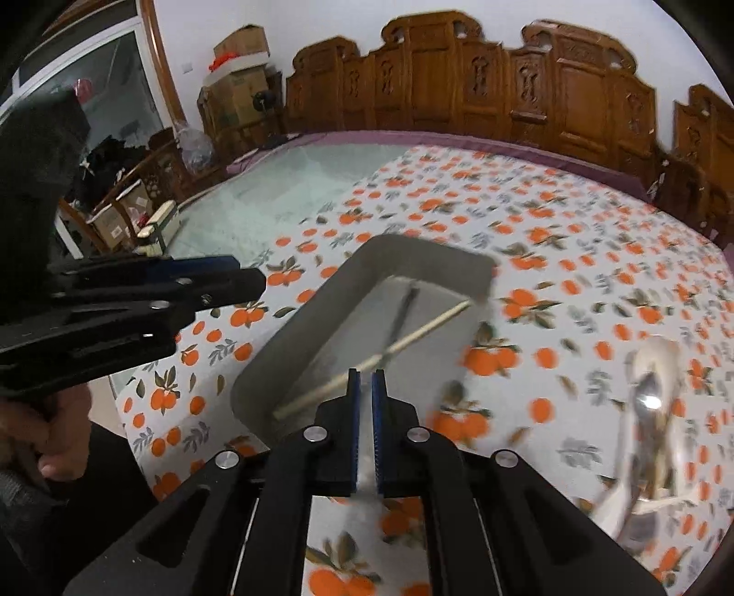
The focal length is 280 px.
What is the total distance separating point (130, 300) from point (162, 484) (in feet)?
0.696

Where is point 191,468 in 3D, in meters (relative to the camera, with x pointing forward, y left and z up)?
(0.183, 0.151, -0.139)

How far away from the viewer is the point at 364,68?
1110 millimetres

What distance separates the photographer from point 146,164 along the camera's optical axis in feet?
2.520

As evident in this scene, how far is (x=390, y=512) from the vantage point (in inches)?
5.91

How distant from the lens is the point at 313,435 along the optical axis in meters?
0.078

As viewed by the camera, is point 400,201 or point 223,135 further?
point 223,135

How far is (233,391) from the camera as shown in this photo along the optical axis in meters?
0.171

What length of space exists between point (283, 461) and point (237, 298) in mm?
94

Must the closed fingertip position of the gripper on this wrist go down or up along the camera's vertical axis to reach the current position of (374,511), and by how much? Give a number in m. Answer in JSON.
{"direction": "down", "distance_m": 0.097}

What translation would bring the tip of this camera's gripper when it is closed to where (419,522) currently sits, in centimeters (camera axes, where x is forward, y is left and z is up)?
(1.2, -3.4, -10.1)

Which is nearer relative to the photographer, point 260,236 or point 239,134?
point 260,236

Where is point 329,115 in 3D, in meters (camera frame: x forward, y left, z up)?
(1.401, 0.215, 1.166)

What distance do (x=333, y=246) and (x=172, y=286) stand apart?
0.277 m

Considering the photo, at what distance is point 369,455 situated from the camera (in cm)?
17.9

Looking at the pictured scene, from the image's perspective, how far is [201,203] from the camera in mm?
658

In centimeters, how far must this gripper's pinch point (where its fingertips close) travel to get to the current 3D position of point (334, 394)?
9.7

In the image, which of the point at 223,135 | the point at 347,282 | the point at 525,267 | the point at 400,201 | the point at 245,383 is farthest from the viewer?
the point at 223,135

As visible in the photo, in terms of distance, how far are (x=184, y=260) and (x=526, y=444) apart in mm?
257

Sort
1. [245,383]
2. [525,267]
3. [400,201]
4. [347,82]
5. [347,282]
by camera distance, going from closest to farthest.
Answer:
[245,383]
[347,282]
[525,267]
[400,201]
[347,82]

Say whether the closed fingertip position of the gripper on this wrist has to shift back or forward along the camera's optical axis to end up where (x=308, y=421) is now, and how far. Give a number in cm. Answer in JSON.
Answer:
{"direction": "forward", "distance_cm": 7.5}

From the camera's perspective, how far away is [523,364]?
20.4 cm

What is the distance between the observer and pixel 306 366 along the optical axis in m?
0.239

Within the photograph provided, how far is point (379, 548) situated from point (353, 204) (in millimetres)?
444

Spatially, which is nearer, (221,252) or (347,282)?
(347,282)

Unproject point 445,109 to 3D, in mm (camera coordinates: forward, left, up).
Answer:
(1026, -369, 924)

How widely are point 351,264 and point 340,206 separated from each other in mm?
228
